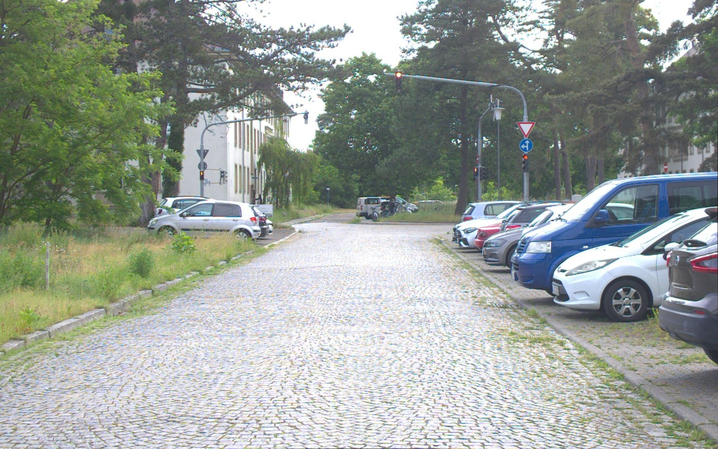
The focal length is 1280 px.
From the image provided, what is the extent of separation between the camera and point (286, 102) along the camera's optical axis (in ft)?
212

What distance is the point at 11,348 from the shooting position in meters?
13.4

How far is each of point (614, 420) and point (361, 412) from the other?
74.5 inches

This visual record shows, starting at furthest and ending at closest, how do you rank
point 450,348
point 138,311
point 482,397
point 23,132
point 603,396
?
point 23,132 > point 138,311 > point 450,348 > point 603,396 > point 482,397

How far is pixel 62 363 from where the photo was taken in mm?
12588

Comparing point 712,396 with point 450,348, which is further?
point 450,348

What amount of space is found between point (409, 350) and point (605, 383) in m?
2.40

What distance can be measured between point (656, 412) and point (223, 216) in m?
33.3

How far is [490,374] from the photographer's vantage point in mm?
11321

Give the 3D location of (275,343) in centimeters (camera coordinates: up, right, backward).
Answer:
(-132, -88, -1386)

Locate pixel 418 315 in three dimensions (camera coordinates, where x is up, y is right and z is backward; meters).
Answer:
(-1.28, 0.83, -17.18)

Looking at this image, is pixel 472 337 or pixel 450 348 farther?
pixel 472 337

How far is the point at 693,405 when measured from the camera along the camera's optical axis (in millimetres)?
9915

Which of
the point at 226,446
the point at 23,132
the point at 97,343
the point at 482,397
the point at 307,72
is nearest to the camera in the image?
the point at 226,446

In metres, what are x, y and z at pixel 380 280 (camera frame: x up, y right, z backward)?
(-1.14, 0.45, -24.20)

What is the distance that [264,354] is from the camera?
12.6 metres

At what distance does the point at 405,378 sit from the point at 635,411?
80.0 inches

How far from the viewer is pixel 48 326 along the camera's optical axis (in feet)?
49.7

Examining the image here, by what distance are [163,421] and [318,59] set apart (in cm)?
5530

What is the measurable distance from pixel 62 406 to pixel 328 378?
2.30 m

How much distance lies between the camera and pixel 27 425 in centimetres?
872

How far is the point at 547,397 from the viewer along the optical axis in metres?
10.3

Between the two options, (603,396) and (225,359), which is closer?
(603,396)
